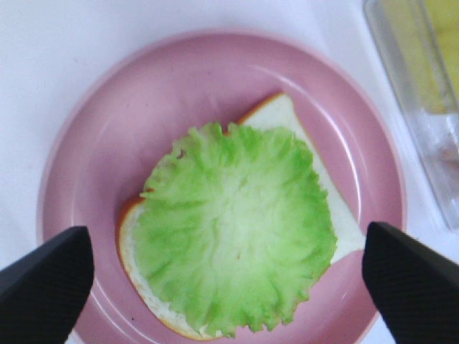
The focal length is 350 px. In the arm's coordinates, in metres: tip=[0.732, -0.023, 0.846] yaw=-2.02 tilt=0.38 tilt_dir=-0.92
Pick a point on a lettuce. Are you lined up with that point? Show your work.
Lettuce: at (234, 239)
Where the gripper would land: (200, 210)
Offset right in the picture ≈ 0.021 m
Offset up in the picture ≈ -0.018 m
Picture right, in the arm's axes = (cos(yaw), sin(yaw)) = (cos(-2.02), sin(-2.02)) = (-0.434, -0.901)
Picture up, in the arm's axes = (-sin(yaw), cos(yaw)) = (0.901, -0.434)
Move = offset right × picture right + offset up × picture up = 0.021 × (-0.434, -0.901) + (-0.018) × (0.901, -0.434) = (-0.025, -0.011) m
Target = tip + move = (0.732, -0.023) + (-0.025, -0.011) = (0.707, -0.034) m
Distance to move = √((-0.025)² + (-0.011)²) = 0.027 m
Lined up (within 0.02 m)? 0.027 ≥ 0.02, so no
